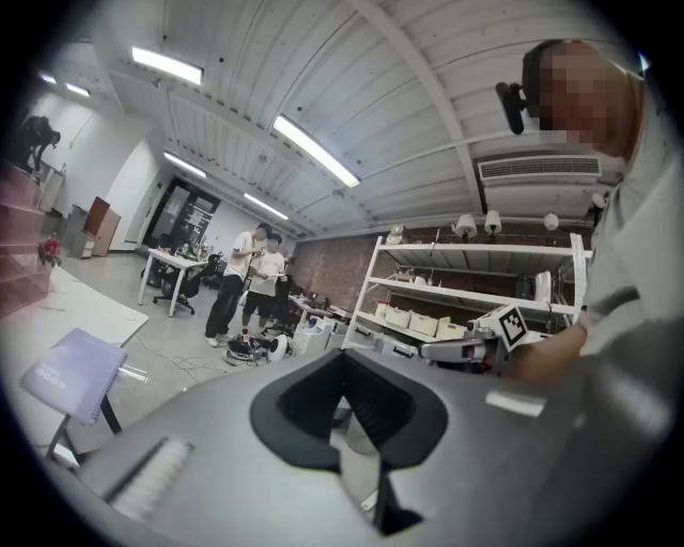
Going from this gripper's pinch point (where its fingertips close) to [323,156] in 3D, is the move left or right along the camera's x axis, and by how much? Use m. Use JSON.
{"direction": "left", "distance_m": 0.272}

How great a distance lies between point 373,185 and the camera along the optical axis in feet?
7.691

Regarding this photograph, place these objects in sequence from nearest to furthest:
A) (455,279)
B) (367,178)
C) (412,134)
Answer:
(412,134) < (455,279) < (367,178)

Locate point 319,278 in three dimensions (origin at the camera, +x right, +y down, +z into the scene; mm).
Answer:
(-689, 166, 4016)

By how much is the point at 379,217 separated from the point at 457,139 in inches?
85.39

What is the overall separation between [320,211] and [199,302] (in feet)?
10.828

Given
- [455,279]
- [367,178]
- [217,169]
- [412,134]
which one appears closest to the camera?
[412,134]

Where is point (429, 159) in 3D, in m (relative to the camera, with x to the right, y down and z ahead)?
(0.966, -1.315, 1.552)

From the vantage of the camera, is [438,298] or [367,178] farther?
[367,178]

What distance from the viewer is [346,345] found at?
1.736 metres

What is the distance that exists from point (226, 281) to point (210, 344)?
801mm

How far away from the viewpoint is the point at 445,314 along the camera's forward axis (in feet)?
5.555

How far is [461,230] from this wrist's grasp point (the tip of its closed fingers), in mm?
1766

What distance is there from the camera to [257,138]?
1.712 meters

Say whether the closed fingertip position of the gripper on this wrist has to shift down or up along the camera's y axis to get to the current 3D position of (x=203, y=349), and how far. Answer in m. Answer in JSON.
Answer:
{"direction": "down", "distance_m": 0.819}

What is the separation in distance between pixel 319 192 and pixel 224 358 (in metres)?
3.133

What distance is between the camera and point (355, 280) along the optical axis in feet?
10.073

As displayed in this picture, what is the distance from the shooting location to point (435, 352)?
0.744 ft

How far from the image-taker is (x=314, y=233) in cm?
493.5

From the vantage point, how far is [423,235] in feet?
7.613

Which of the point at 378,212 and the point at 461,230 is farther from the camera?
the point at 378,212

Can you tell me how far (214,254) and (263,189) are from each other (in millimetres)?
2233

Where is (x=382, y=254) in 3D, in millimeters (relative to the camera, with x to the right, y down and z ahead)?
(619, -295, 2767)

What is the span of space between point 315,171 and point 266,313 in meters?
2.415

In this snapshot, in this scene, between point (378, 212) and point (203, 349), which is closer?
point (203, 349)

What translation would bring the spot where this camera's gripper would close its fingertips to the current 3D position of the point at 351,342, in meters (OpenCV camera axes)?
(0.042, 0.718, 1.565)

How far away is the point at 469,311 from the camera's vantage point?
59.22 inches
